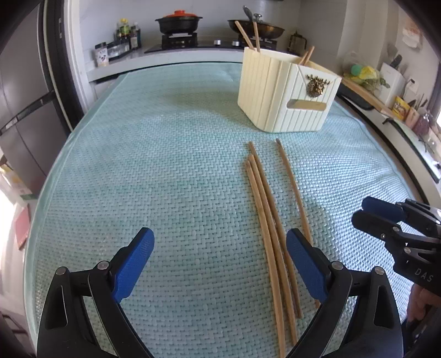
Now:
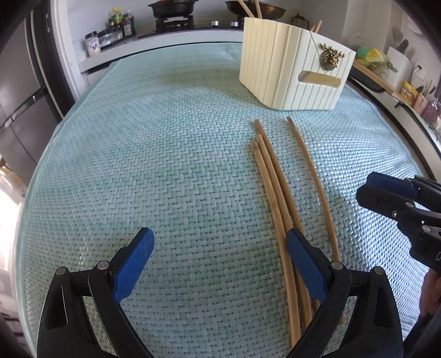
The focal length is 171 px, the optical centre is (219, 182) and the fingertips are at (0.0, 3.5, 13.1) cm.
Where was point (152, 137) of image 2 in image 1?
[163, 152]
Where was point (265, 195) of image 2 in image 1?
[254, 202]
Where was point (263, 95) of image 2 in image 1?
[257, 119]
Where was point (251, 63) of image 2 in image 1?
[248, 91]
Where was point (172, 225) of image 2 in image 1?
[182, 224]
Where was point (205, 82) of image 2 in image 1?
[207, 104]
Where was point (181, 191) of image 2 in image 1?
[189, 198]
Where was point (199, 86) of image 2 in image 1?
[202, 109]
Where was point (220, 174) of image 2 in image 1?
[220, 186]
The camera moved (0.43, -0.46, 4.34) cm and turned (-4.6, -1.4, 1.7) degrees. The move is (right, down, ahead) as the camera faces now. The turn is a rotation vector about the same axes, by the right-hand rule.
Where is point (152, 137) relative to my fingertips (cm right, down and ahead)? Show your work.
Match in image 1: (163, 152)
Lens distortion: too large to triangulate
Depth ≈ 18.1 cm
Right of the camera ≈ -7.7 cm
Down from the camera ≈ -5.2 cm
Offset = (right, down, depth) − fingertips = (-7.7, -5.2, 18.1) − (0.0, 3.5, 13.1) = (-7.7, -8.7, 5.0) cm
Is that point where the fingertips would close? no
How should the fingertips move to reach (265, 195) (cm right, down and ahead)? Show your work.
Match in image 1: (254, 202)
Lens distortion: small
Corrected for the turn = (254, 202) rotated by (4.6, 1.4, -1.7) degrees = (259, 187)
Disparity in y = 187 − 195 = -8 px, too small to triangulate
Depth ≈ 14.1 cm
Right of the camera = (x − centre x) × depth / focal length = (265 − 219) × 14.1 / 171 = 3.8 cm
Down from the camera = (y − centre y) × depth / focal length = (195 − 182) × 14.1 / 171 = 1.1 cm
Offset = (right, down, depth) − fingertips = (3.8, 1.1, 14.1) − (0.0, 3.5, 13.1) = (3.8, -2.4, 1.0) cm
Is that point where the fingertips would close? no
